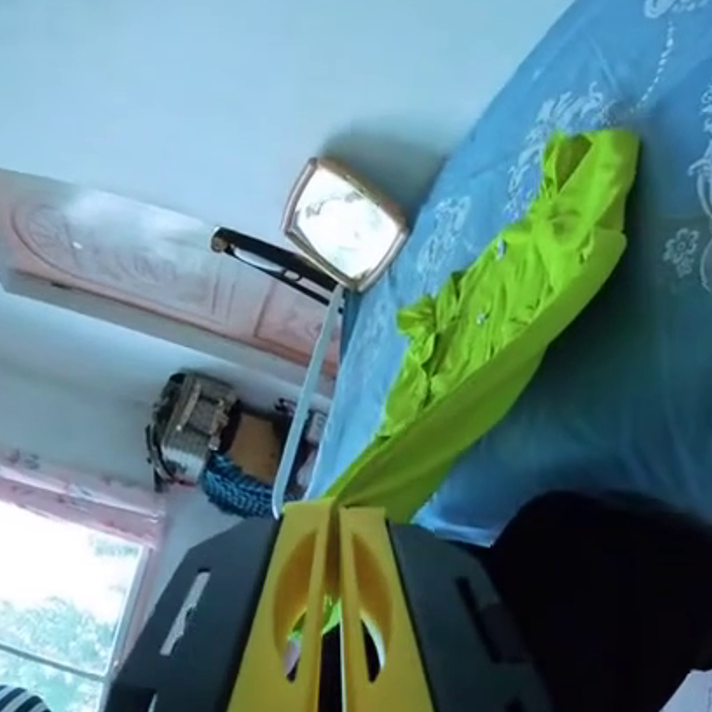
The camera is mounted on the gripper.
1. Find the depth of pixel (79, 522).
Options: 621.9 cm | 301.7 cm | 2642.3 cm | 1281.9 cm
301.7 cm
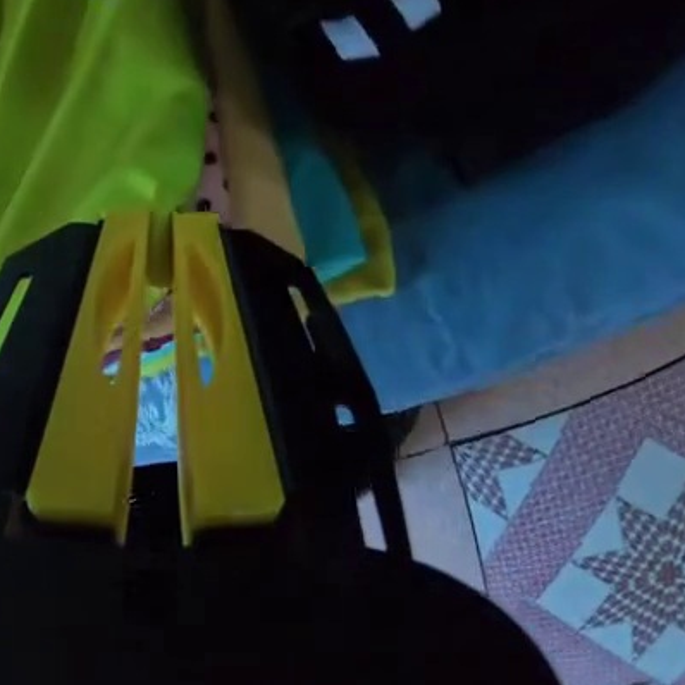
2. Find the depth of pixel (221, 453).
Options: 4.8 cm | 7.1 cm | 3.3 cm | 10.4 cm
7.1 cm
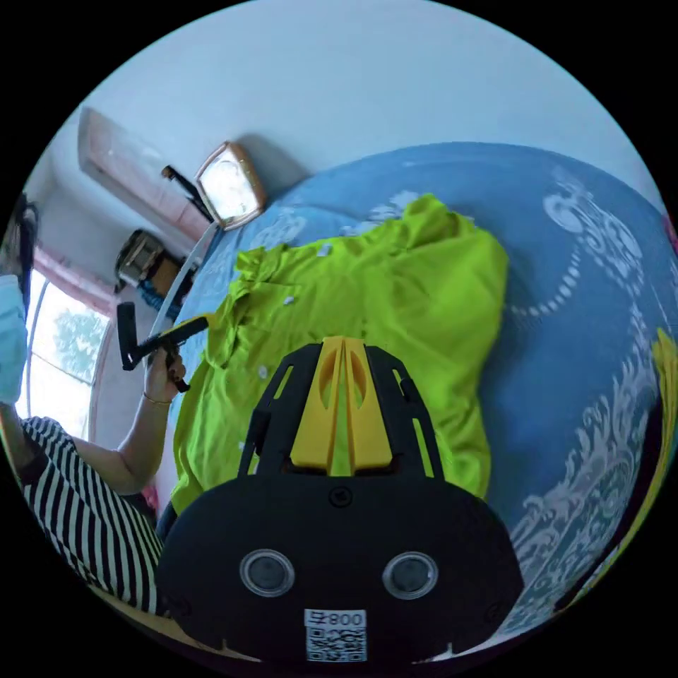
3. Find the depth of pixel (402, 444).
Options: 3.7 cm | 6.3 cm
6.3 cm
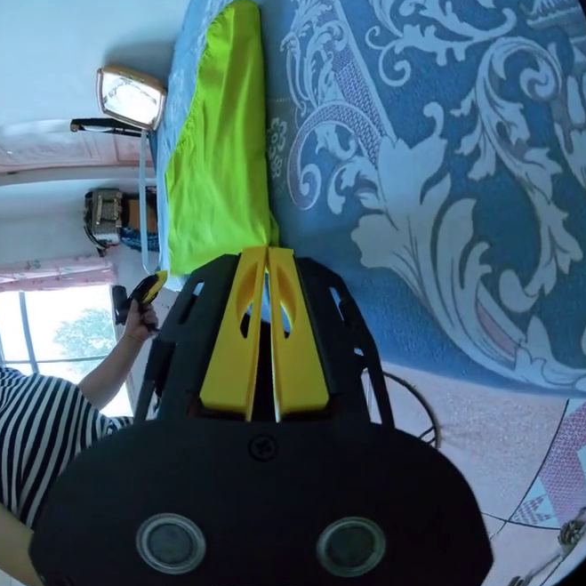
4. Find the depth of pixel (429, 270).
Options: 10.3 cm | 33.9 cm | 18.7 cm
10.3 cm
